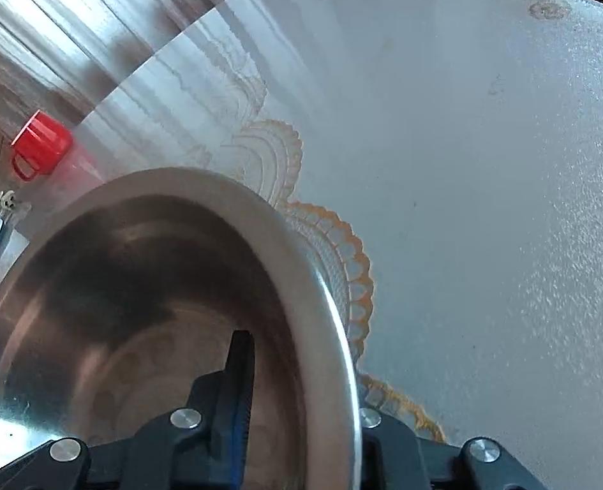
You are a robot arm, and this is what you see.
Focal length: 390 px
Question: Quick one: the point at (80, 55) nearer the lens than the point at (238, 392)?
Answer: no

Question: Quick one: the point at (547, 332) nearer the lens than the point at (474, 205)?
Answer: yes

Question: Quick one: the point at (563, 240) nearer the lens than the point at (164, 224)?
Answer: yes

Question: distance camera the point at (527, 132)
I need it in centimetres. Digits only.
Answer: 13.1

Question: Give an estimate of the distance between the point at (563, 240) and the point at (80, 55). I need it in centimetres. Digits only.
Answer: 178.5

